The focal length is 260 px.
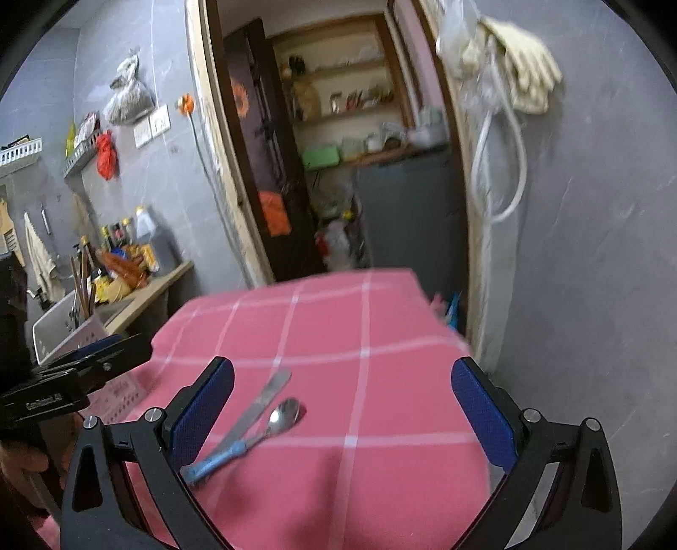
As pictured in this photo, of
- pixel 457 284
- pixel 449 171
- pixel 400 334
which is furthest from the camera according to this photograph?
pixel 457 284

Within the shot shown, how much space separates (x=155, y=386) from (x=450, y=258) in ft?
3.87

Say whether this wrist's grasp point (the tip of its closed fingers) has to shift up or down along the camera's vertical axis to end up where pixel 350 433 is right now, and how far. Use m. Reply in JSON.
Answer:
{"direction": "down", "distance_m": 0.076}

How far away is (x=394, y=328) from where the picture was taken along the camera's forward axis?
277 millimetres

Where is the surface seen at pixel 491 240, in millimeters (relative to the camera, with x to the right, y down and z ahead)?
(453, -137, 677)

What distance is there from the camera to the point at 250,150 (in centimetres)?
134.1

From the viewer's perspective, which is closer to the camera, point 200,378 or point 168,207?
point 200,378

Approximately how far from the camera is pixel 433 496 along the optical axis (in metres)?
0.12

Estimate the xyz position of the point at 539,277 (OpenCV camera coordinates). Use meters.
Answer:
(0.543, -0.022, 0.559)

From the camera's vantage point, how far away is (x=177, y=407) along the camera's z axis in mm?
68

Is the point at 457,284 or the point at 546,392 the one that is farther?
the point at 457,284

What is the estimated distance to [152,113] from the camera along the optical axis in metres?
0.54

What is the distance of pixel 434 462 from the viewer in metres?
0.14

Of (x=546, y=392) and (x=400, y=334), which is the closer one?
(x=400, y=334)

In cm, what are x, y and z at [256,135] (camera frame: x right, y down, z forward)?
(-49.4, -88.8, 129.4)

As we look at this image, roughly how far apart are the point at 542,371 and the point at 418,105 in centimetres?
168.8

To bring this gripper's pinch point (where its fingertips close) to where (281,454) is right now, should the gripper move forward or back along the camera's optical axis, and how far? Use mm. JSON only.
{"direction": "forward", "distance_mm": 45}

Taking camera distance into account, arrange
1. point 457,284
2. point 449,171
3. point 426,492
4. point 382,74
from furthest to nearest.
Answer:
point 382,74 → point 457,284 → point 449,171 → point 426,492

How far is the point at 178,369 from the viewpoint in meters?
0.31

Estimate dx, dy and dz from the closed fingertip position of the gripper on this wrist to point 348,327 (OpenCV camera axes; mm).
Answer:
(9, 12, 170)

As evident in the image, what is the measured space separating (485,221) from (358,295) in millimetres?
527

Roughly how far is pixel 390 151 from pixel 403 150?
9.5 centimetres

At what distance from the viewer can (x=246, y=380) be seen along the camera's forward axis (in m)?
0.27

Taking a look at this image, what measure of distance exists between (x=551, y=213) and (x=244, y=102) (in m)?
1.58

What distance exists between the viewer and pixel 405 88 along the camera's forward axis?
1391 mm

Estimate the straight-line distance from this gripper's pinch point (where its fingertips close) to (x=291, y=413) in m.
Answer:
0.12

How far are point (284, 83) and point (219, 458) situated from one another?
2123mm
